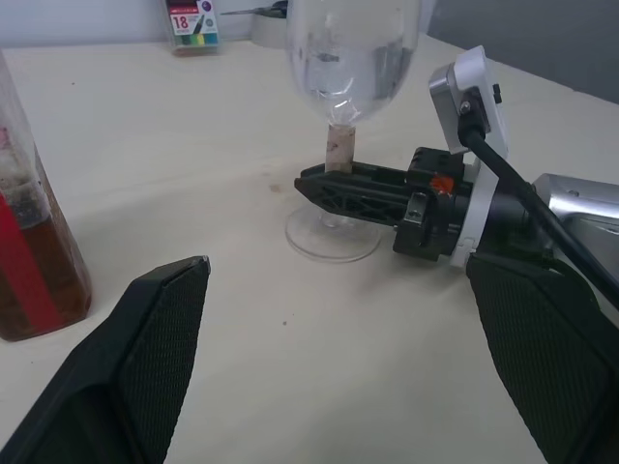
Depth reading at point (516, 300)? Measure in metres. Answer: 0.080 m
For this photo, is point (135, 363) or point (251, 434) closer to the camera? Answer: point (135, 363)
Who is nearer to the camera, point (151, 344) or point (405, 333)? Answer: point (151, 344)
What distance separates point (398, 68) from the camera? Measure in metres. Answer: 0.184 m
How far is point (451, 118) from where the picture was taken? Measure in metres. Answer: 0.196 m
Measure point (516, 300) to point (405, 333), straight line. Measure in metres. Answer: 0.137 m
